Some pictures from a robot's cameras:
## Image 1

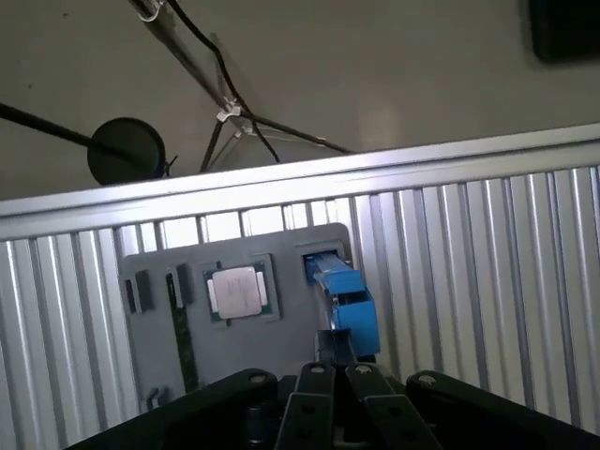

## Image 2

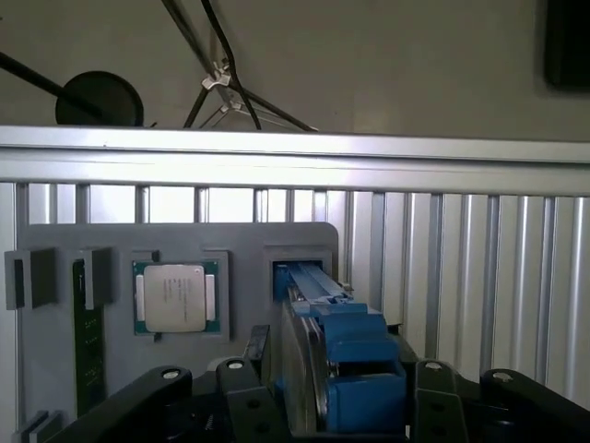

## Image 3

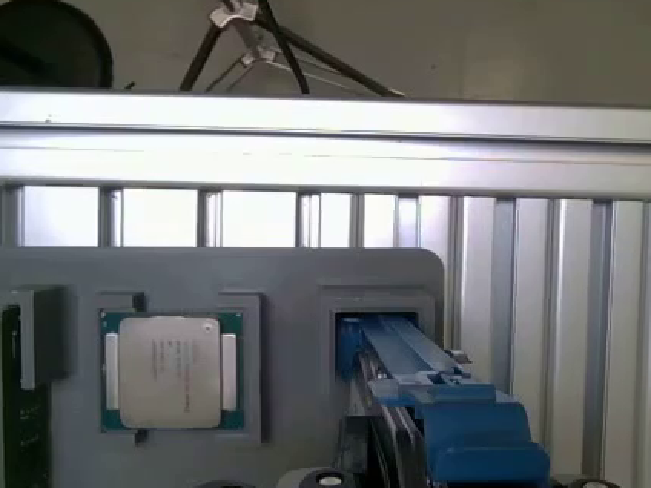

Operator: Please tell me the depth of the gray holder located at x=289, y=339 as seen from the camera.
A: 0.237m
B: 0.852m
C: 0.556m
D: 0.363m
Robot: A
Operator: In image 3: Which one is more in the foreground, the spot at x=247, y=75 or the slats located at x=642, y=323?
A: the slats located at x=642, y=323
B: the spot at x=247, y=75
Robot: A
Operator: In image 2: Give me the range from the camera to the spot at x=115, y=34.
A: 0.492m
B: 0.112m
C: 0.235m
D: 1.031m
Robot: D
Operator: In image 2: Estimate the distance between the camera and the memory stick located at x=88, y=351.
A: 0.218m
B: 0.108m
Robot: A
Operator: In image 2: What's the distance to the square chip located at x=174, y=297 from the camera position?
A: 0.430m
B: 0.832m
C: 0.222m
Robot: C
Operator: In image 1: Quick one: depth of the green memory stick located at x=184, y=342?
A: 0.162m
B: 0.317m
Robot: B
